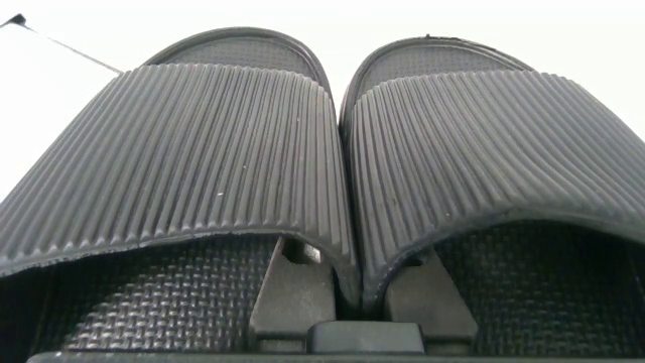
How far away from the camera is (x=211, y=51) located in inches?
4.94

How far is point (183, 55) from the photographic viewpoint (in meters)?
0.124
